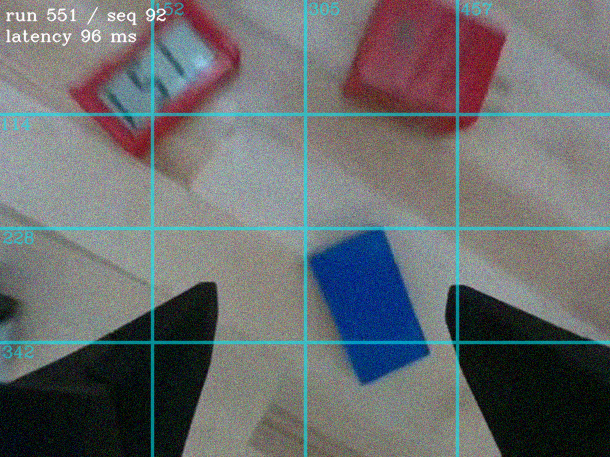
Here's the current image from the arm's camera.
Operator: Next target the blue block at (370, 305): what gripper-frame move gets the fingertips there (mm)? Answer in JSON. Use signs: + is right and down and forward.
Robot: {"right_mm": 21, "down_mm": 34, "forward_mm": 56}
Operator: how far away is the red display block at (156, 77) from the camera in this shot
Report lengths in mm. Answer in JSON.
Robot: {"answer_mm": 160}
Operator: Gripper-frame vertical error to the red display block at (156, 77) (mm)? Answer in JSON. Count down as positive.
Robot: {"down_mm": -56}
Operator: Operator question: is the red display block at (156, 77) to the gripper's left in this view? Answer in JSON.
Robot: {"answer": true}
